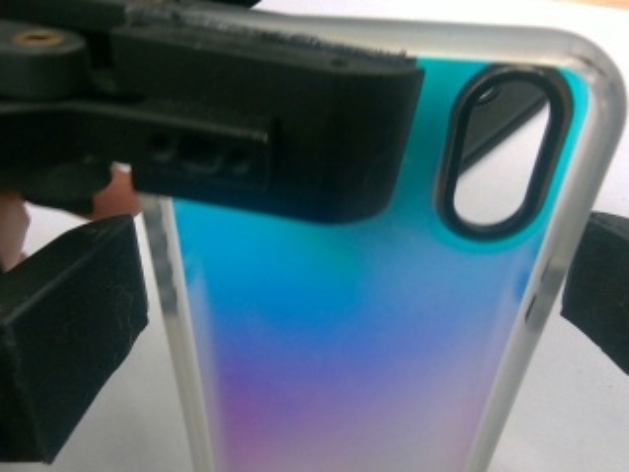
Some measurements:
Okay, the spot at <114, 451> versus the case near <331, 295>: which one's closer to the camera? the case near <331, 295>
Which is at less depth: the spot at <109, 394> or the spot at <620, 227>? the spot at <620, 227>
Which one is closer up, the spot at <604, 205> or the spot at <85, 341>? the spot at <85, 341>
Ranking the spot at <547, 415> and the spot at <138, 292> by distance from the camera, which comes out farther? the spot at <547, 415>
